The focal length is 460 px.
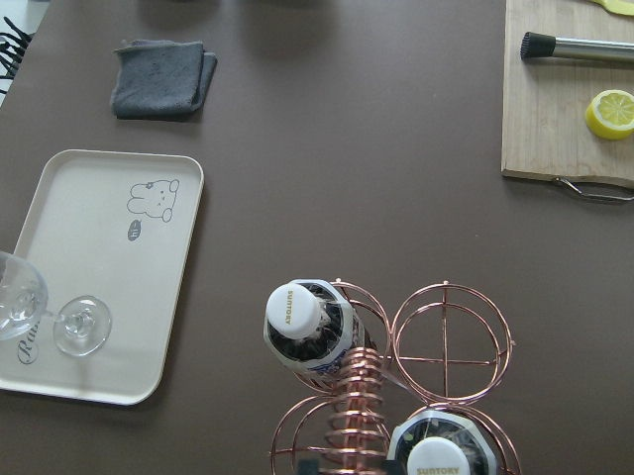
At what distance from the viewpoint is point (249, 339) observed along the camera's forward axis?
20.59 inches

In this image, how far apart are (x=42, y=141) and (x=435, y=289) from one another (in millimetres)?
565

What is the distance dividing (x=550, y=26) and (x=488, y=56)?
0.10 metres

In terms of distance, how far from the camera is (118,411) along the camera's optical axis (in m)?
0.51

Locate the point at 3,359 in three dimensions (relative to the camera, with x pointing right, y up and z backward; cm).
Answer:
(-36.6, -13.9, -53.4)

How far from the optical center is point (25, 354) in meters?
0.53

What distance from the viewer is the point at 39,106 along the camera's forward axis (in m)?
0.66

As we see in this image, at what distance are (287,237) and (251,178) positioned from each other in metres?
0.10

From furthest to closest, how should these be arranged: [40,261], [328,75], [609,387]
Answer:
1. [328,75]
2. [40,261]
3. [609,387]

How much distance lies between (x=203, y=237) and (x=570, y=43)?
527 millimetres

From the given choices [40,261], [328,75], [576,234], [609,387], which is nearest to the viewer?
[609,387]

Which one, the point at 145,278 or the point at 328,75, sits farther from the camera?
the point at 328,75

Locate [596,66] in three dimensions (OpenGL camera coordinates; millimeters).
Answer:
(367, 228, -603)

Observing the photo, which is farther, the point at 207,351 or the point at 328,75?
the point at 328,75

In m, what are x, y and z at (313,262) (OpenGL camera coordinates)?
(-0.005, -0.027, -0.549)

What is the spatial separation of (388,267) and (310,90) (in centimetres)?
27.4

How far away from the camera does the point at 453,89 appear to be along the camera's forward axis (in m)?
0.62

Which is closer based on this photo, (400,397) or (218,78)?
(400,397)

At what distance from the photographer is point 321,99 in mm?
630

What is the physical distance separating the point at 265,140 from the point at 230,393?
322 mm

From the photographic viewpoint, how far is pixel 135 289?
1.813ft

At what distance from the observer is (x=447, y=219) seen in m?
0.56

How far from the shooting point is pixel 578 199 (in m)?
0.55
